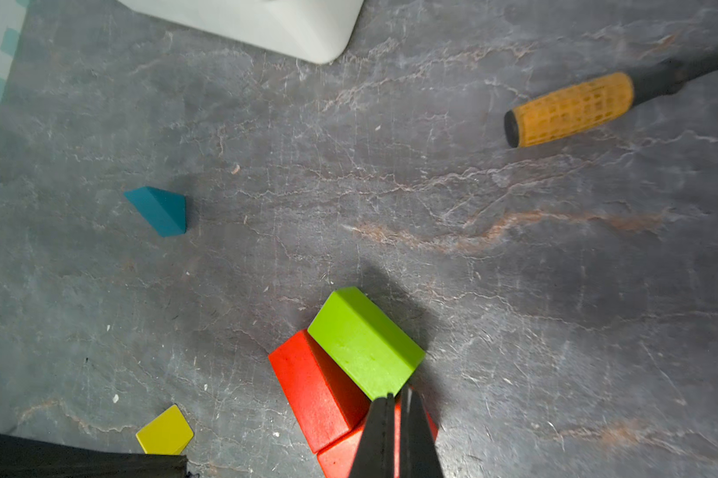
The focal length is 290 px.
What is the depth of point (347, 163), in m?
0.205
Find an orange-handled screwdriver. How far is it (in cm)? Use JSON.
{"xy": [562, 113], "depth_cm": 14.5}
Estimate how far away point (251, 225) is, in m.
0.228
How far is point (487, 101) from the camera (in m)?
0.178
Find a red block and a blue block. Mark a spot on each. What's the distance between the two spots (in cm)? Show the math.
Red block: pixel (329, 403), depth ≈ 16.5 cm
Blue block: pixel (159, 204), depth ≈ 23.1 cm
Difference across the image ≈ 18.6 cm
Depth difference = 23.1 − 16.5 = 6.6 cm
Total distance = √(difference across the image² + depth difference²) = √(18.6² + 6.6²) = 19.7 cm
